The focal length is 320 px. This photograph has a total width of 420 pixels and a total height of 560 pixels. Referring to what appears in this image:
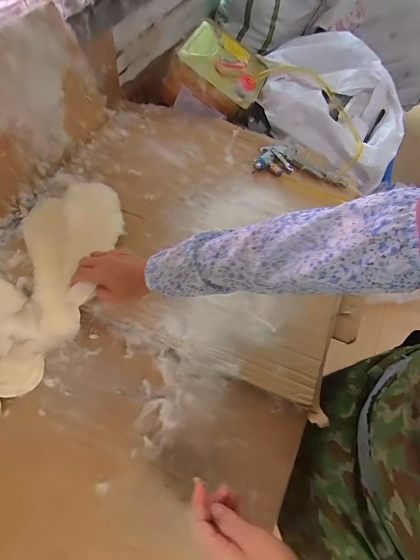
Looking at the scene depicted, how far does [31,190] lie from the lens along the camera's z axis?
653mm

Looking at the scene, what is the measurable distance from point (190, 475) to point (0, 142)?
25.63 inches

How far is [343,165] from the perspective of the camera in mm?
862

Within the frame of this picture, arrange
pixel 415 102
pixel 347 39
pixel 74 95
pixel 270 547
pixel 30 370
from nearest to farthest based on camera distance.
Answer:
pixel 270 547
pixel 30 370
pixel 74 95
pixel 347 39
pixel 415 102

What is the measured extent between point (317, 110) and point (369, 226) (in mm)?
715

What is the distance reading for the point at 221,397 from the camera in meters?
0.52

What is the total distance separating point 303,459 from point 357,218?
0.45 metres

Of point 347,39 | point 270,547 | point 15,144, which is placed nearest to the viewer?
point 270,547

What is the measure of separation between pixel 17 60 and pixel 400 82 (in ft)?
3.99

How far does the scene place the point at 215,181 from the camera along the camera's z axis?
70.7cm

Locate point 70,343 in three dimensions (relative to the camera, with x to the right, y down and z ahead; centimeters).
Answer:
(-23.0, 10.5, 53.5)

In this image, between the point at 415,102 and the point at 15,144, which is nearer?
the point at 15,144

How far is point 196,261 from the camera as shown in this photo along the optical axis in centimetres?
43.5

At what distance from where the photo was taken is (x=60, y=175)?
0.67 meters

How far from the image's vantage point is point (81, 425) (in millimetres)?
492

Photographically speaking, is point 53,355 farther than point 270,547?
Yes

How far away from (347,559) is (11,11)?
1069 mm

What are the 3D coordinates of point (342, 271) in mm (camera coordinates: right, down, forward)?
(129, -8, 316)

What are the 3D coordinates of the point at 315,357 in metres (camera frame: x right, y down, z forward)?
(0.171, 0.126, 0.524)

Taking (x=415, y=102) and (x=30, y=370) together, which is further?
(x=415, y=102)

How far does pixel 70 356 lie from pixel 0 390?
4.32 inches

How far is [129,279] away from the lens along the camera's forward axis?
1.559 feet

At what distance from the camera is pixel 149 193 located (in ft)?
2.15
